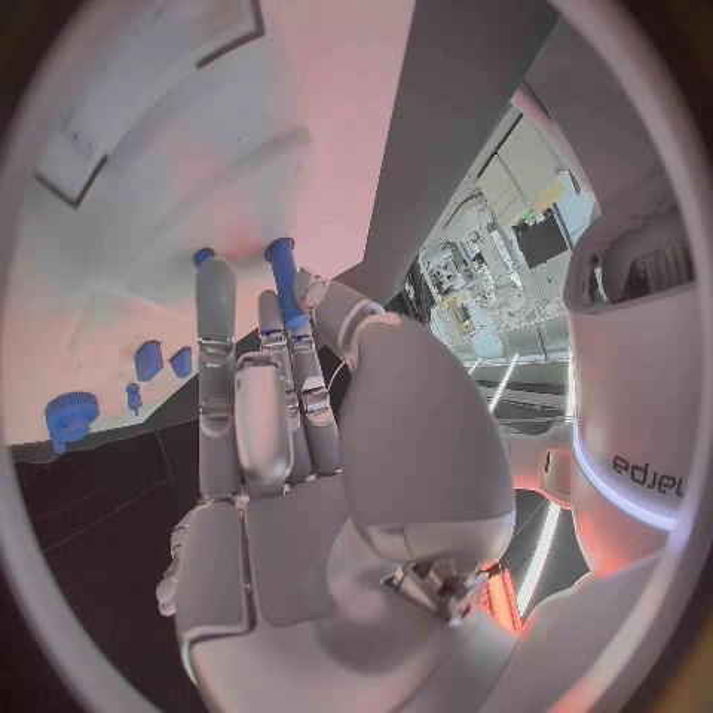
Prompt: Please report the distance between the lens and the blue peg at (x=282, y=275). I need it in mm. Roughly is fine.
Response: 118mm

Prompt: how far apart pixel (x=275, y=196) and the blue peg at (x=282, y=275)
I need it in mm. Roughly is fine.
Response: 39mm

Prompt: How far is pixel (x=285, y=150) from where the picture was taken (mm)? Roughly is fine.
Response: 73mm

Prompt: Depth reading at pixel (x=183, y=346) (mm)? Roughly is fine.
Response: 144mm

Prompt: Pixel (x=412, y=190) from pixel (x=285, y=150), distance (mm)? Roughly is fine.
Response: 139mm

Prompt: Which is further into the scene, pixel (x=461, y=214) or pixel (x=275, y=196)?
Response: pixel (x=461, y=214)

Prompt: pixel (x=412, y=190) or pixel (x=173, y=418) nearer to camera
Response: pixel (x=412, y=190)

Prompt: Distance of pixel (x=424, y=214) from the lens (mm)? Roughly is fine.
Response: 221mm

